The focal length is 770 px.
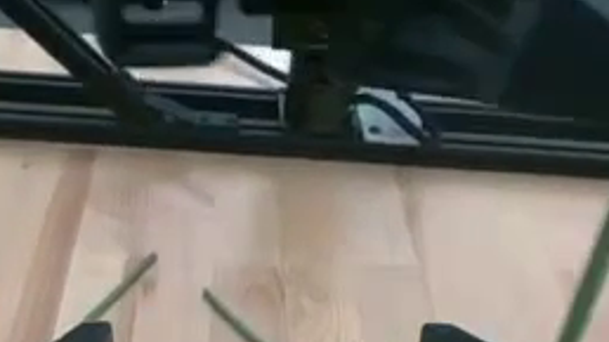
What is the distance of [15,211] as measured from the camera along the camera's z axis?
517 mm

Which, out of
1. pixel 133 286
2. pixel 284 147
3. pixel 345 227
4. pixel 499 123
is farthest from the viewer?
pixel 499 123

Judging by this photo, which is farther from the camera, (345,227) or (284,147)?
(284,147)

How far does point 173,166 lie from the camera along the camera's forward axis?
1.925 ft

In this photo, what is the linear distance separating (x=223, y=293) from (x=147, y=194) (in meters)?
0.112

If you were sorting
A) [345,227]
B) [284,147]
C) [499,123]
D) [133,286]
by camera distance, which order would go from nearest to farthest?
[133,286], [345,227], [284,147], [499,123]

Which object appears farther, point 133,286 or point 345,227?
point 345,227

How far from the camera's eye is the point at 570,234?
58.4cm

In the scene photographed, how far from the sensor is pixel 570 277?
0.547 m

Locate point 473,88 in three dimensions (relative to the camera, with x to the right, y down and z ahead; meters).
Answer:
(0.036, -0.018, 0.178)

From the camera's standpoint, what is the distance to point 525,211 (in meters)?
0.601

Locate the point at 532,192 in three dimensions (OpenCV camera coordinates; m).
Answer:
(0.174, 0.018, 0.622)

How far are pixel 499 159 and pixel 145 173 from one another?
281 mm

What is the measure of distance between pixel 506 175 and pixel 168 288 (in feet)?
0.979

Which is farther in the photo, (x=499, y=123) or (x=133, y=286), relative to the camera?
(x=499, y=123)

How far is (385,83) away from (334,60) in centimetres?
1.5

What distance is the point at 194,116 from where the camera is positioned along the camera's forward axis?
1.972ft

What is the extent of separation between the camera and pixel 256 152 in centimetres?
61.1

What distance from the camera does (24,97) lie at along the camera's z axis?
61.3 cm

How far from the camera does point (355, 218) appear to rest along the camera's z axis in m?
0.567

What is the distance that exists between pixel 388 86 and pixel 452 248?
37.4cm

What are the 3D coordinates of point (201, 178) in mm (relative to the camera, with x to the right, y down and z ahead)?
(-79, 6, 578)

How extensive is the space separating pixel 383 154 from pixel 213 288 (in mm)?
201
